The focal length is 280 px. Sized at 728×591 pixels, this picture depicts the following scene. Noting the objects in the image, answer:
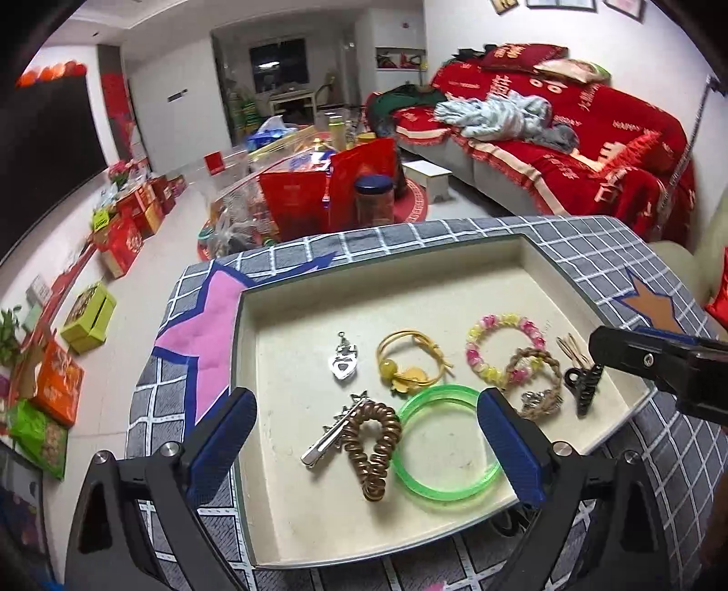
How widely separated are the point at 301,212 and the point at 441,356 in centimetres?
50.9

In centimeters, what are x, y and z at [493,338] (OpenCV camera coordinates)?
(10.2, 2.2, 21.0)

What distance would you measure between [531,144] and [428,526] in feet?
4.949

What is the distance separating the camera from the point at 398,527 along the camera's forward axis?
125mm

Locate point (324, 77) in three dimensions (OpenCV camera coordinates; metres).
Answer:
(-0.807, -4.445, 3.904)

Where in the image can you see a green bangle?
(448, 443)

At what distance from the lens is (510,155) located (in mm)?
1009

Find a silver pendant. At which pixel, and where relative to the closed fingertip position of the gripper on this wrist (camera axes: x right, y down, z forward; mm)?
[344, 362], offset (-17, 3, 73)

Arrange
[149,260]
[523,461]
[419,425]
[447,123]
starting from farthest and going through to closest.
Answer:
[149,260] → [447,123] → [419,425] → [523,461]

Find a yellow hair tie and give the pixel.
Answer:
(410, 364)

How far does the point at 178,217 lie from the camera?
1912 mm

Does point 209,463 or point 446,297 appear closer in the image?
point 209,463

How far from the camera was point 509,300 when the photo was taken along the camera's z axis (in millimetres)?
241

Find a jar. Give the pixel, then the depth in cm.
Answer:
[373, 200], 60.5 cm

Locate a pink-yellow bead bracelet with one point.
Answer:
(503,350)

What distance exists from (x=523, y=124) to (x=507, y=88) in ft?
2.386

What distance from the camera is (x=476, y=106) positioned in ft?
3.831

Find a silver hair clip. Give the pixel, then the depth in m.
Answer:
(335, 432), 0.164 m

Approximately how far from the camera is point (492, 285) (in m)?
0.255

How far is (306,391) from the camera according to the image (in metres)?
0.194

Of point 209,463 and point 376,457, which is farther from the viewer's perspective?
point 376,457

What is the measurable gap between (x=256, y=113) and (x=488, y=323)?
5843 millimetres

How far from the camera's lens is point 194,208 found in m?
1.995
